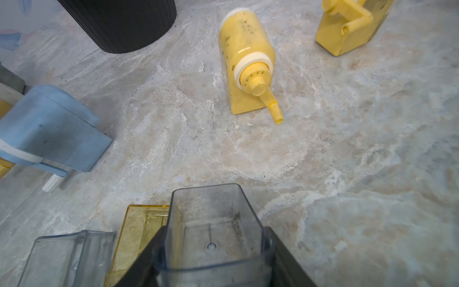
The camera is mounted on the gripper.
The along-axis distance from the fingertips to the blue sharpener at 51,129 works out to 84 millimeters.
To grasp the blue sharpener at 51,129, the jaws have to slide left.
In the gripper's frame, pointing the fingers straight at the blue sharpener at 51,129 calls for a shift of 167 millimeters to the left and 29 millimeters up.
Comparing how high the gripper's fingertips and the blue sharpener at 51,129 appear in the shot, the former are lower.
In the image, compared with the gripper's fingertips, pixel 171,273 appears lower.
